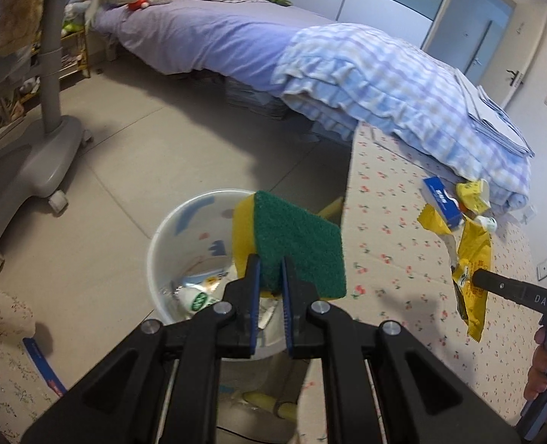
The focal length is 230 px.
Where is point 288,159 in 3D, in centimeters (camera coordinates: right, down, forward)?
(5.2, -21.4, 78.2)

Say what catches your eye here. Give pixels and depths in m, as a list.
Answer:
- green-and-yellow sponge [299, 250]: 0.137 m
- white trash bin [189, 254]: 0.324 m

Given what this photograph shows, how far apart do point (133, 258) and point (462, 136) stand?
785mm

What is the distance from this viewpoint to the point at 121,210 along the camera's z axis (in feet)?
1.749

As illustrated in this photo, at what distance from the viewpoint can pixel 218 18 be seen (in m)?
0.528

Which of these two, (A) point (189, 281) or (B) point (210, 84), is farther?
(B) point (210, 84)

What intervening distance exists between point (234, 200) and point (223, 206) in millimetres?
17

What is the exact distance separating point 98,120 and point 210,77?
55.2 cm

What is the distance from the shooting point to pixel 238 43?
52.9 centimetres

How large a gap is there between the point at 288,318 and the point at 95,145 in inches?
34.81

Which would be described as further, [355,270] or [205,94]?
[205,94]

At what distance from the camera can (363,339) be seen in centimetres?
6.7

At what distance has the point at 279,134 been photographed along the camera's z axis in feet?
2.788

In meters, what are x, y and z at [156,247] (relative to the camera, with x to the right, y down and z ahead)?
(-0.113, 0.026, 0.207)

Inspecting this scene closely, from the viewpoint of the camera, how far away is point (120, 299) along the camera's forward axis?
1.383 ft

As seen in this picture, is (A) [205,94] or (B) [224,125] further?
(A) [205,94]

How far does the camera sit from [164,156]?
665mm

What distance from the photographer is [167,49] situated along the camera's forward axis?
64.5 cm
